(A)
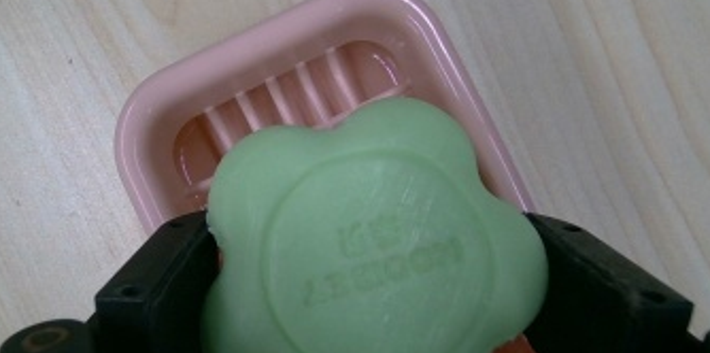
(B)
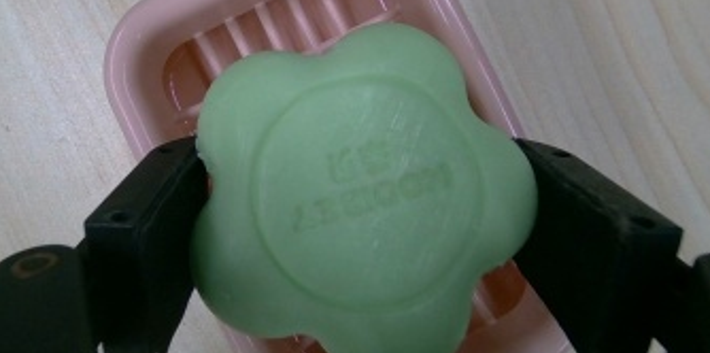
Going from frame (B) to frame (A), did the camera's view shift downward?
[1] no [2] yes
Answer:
[1] no
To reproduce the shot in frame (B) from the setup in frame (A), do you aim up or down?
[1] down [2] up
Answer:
[1] down
